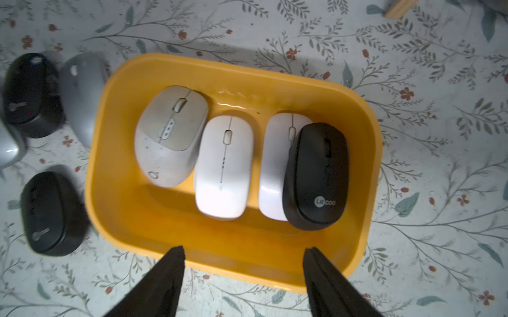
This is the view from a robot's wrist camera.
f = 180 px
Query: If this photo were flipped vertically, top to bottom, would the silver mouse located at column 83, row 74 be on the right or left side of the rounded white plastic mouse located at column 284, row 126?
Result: left
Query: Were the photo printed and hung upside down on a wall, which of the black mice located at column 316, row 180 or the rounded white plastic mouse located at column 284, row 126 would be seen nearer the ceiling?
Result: the black mice
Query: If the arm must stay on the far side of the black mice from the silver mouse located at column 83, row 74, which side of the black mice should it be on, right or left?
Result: right
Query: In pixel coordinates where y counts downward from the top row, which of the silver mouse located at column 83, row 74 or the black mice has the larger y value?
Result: the black mice
